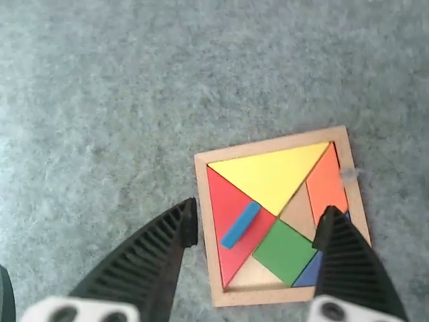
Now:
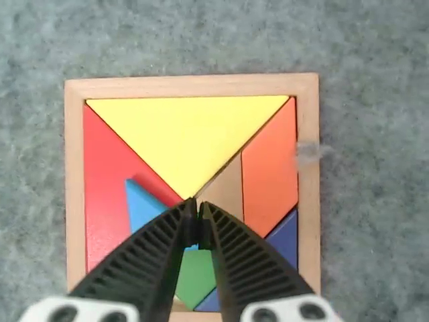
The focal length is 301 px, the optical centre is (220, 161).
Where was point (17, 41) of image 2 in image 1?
[160, 136]
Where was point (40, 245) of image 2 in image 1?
[187, 257]
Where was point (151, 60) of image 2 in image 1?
[239, 134]
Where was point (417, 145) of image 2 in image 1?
[423, 159]
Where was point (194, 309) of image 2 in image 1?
[291, 286]
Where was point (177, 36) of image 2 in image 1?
[253, 117]
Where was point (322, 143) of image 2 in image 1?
[356, 168]
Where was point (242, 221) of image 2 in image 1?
[313, 224]
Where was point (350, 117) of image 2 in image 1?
[373, 148]
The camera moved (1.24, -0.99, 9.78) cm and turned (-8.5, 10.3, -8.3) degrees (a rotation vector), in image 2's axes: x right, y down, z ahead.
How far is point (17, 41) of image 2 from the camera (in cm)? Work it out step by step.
In image 1: (160, 136)
Lens distortion: small
Without the rotation = (160, 136) rotated by (8.5, -10.3, 8.3) degrees = (107, 74)
Disparity in x = 107 − 17 = 90 px
Pixels from centre = 107 − 220 = -113 px
Depth = (focal length × move right − pixels from centre × move ahead) / disparity = (301 × 1.24 − (-113) × 9.78) / 90 = (373.24 − (-1105.14)) / 90 = 1478.38 / 90 = 16.4 cm
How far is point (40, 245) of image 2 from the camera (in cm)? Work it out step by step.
In image 1: (187, 257)
Lens distortion: small
Without the rotation = (187, 257) rotated by (8.5, -10.3, 8.3) degrees = (122, 203)
Disparity in x = 122 − 40 = 82 px
Pixels from centre = 122 − 220 = -98 px
Depth = (focal length × move right − pixels from centre × move ahead) / disparity = (301 × 1.24 − (-98) × 9.78) / 82 = (373.24 − (-958.44)) / 82 = 1331.68 / 82 = 16.2 cm
